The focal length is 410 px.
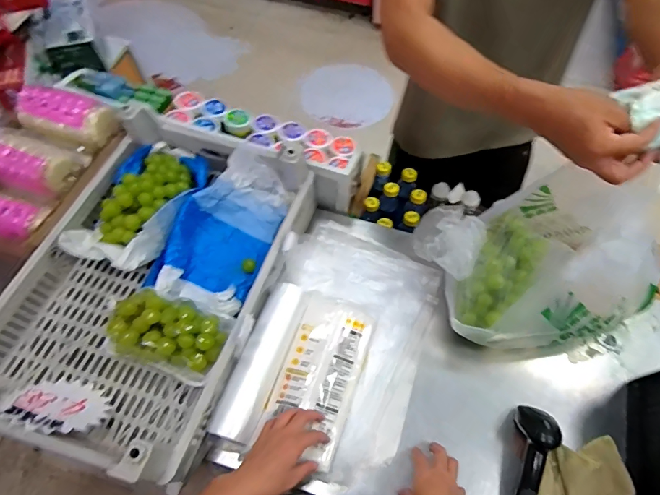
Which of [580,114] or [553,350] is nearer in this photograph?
[580,114]

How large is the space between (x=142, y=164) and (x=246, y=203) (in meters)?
0.202

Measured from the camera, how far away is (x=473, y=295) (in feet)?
2.096

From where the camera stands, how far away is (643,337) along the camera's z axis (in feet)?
2.299

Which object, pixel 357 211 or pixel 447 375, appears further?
pixel 357 211

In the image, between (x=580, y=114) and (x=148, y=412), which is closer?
(x=580, y=114)

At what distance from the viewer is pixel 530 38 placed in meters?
0.759

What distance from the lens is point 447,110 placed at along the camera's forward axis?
936mm

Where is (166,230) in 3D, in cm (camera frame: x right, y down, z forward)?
(-28.1, -2.8, 75.4)

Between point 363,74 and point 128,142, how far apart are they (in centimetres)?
155.2

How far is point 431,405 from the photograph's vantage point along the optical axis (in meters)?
0.662

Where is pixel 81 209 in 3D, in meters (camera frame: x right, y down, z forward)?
(-0.438, -0.065, 0.788)

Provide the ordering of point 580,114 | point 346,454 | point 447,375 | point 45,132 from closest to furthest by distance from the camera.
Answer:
point 580,114 < point 346,454 < point 447,375 < point 45,132

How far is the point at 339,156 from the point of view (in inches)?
33.04

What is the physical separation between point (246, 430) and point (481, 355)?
0.416 metres

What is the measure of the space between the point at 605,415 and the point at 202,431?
2.216ft

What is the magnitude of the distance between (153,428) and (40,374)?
0.219 m

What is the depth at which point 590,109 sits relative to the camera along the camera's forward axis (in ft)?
1.469

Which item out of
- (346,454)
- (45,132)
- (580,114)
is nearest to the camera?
(580,114)

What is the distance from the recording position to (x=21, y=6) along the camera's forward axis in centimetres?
158.3

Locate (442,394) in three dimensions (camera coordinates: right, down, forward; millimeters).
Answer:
(192, 251, 670)

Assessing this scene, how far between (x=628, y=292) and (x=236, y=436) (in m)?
0.644

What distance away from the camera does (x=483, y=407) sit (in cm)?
65.4
